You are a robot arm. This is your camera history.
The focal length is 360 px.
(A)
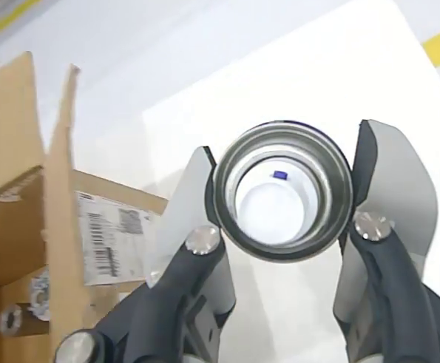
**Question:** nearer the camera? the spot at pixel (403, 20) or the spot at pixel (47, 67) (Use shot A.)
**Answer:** The spot at pixel (403, 20).

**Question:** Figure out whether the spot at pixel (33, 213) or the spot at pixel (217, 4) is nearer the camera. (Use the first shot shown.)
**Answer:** The spot at pixel (33, 213).

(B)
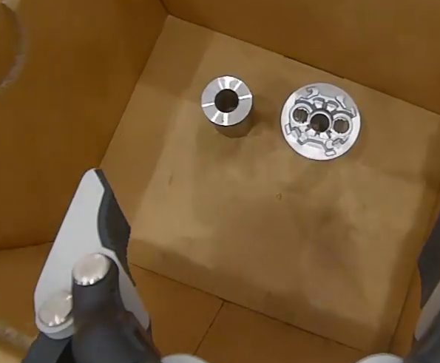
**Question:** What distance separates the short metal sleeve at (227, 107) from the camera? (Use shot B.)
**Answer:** 28.8 centimetres.

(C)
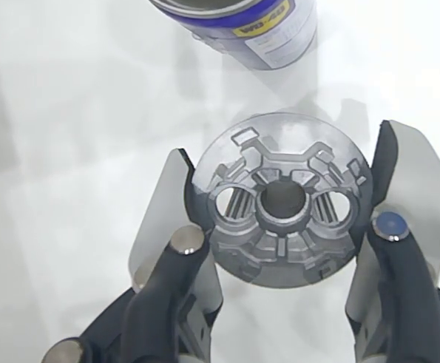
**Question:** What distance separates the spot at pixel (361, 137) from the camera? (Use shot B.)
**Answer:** 29.9 centimetres.

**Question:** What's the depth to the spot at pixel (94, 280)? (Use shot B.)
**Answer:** 9.1 centimetres.

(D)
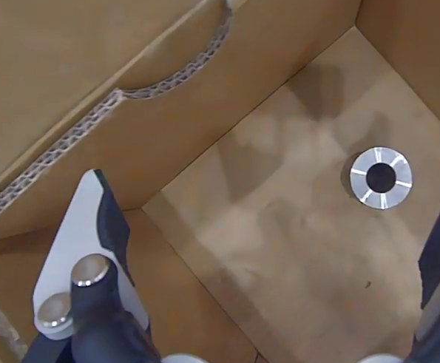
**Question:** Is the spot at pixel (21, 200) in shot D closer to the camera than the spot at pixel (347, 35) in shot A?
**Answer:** Yes.

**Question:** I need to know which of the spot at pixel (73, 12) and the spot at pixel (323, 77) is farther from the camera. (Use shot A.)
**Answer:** The spot at pixel (73, 12).

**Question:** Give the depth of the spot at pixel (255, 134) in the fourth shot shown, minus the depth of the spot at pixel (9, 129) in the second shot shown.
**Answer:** 3.9 centimetres.

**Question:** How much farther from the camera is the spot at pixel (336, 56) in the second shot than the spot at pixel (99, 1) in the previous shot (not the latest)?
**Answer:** 9.1 centimetres.

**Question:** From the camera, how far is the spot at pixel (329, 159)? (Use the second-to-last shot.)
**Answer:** 9.8 centimetres.

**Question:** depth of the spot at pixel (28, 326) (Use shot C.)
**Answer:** 24.1 centimetres.

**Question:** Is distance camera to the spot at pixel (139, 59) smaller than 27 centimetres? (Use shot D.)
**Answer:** Yes.

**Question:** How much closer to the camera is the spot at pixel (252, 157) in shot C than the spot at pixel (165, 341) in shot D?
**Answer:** 10.6 centimetres.

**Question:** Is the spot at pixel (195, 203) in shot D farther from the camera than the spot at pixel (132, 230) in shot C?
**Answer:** Yes.

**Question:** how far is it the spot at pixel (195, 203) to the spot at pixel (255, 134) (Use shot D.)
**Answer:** 6.9 centimetres.

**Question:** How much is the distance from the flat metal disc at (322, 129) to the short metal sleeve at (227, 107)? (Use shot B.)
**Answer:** 7.9 centimetres.

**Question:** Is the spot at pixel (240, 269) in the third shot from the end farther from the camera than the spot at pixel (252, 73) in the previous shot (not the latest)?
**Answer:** Yes.

